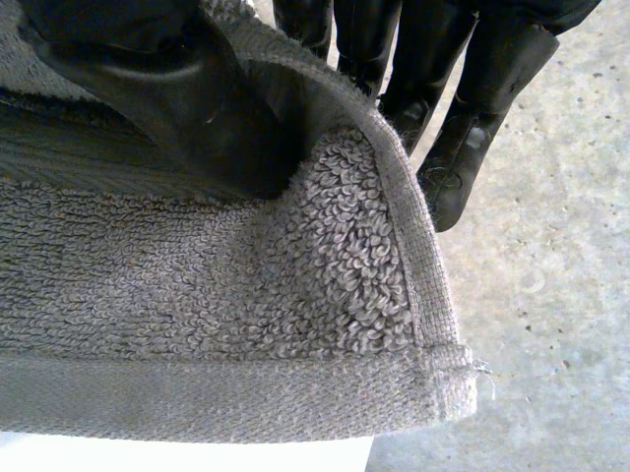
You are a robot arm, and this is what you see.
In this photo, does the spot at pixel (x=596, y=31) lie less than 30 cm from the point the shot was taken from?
No.

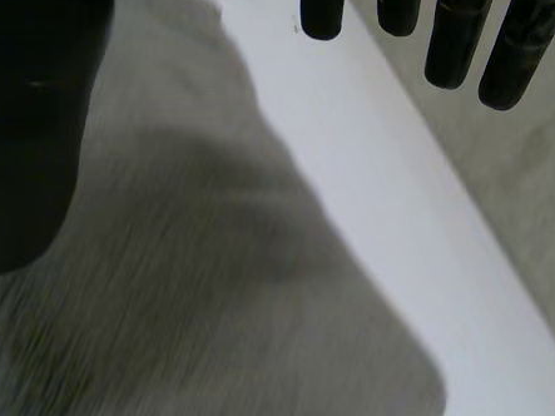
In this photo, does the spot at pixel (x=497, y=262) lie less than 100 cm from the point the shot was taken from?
Yes.

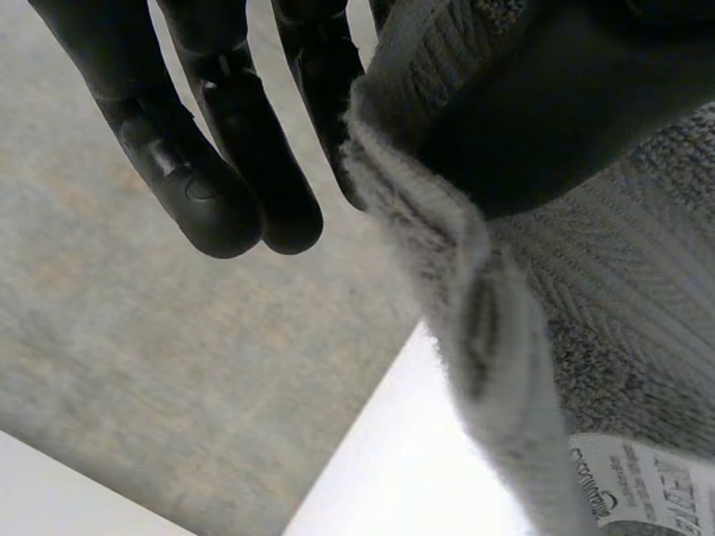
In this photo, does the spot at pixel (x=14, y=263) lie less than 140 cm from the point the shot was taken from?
Yes.

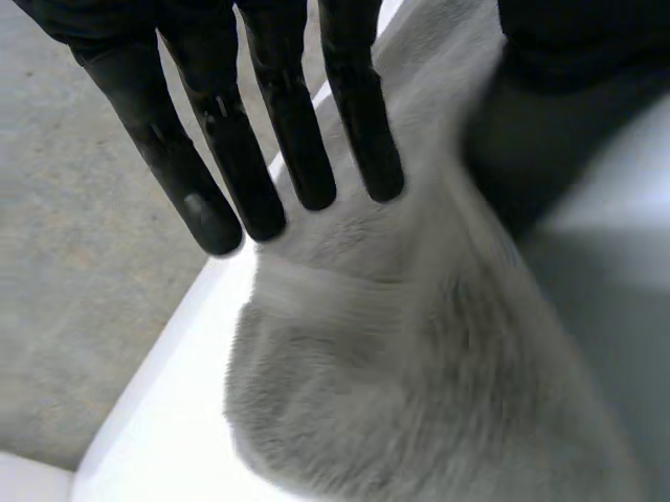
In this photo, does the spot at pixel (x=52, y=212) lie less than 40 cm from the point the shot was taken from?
No.

